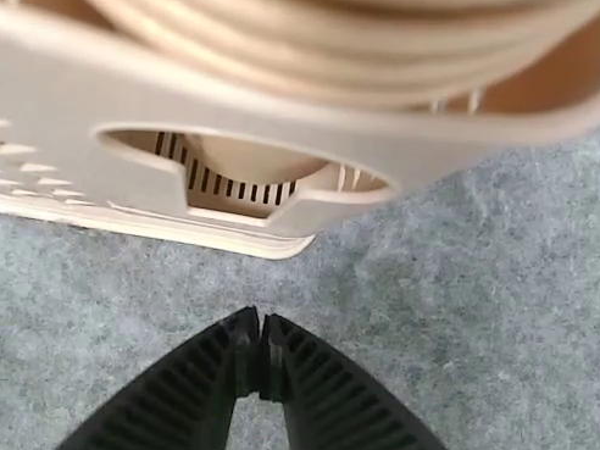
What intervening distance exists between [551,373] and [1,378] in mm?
204

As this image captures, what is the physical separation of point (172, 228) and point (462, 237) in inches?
4.49

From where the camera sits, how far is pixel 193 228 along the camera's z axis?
20.3cm

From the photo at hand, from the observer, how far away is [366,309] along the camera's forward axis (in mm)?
212

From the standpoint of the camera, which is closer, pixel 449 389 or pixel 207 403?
pixel 207 403

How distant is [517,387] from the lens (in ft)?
0.719

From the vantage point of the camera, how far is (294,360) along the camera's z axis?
11.1 centimetres

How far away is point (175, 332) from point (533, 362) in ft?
0.460

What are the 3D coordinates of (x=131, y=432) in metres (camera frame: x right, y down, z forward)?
(-0.027, 0.033, 0.087)

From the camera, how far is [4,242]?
191mm

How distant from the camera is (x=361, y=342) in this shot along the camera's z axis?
0.210 meters

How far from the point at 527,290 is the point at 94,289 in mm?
167

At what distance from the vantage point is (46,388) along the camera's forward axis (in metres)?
0.187

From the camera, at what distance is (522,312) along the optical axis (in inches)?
8.81

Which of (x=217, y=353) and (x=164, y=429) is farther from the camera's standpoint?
(x=217, y=353)

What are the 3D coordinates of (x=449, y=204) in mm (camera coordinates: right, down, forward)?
(60, -8, 225)

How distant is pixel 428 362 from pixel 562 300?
0.063 m

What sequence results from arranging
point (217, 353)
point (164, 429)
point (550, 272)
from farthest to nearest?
point (550, 272), point (217, 353), point (164, 429)

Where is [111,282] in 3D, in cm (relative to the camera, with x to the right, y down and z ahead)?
(-6.7, 2.0, 19.6)

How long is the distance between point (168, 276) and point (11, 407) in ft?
0.221

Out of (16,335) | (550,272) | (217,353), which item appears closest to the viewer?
(217,353)

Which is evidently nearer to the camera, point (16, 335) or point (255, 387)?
point (255, 387)

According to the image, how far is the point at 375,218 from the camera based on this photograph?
218 mm
